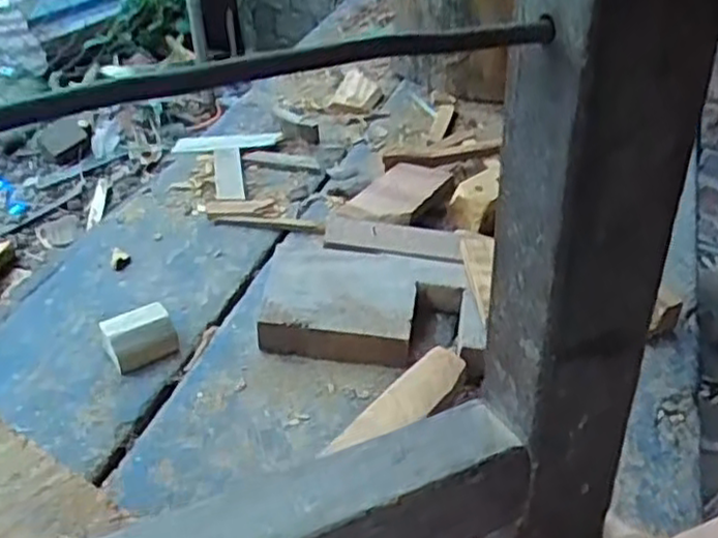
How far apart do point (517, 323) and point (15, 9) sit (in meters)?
2.201

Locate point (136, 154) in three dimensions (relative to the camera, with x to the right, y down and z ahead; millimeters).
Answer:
(-600, -307, 2013)

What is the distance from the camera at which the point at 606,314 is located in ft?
0.541

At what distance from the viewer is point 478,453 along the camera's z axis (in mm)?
179

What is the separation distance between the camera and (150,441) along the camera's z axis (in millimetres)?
616

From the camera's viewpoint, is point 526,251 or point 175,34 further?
point 175,34

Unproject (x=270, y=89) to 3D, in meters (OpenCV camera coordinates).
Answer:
(-0.132, -0.268, 1.116)

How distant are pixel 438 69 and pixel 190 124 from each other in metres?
1.189

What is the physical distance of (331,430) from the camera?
631mm

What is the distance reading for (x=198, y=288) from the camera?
0.770m

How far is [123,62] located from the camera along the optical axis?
86.45 inches

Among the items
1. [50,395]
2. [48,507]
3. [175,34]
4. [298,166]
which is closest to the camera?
[48,507]

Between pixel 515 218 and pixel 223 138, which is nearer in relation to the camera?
pixel 515 218

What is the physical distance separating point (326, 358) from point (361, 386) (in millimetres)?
45

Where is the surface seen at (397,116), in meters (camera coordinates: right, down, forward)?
(0.058, -0.227, 1.114)

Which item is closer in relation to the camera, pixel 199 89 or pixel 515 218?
pixel 515 218

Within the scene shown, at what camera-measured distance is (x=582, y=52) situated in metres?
0.131

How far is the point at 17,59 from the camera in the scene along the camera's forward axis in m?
2.028

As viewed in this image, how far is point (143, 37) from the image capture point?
218.4 cm

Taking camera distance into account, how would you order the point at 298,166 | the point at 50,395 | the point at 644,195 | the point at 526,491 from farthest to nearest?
the point at 298,166 → the point at 50,395 → the point at 526,491 → the point at 644,195

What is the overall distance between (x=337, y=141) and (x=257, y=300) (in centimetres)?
36.3

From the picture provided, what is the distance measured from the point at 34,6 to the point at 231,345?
151.9 cm

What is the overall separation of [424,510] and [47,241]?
1.715m
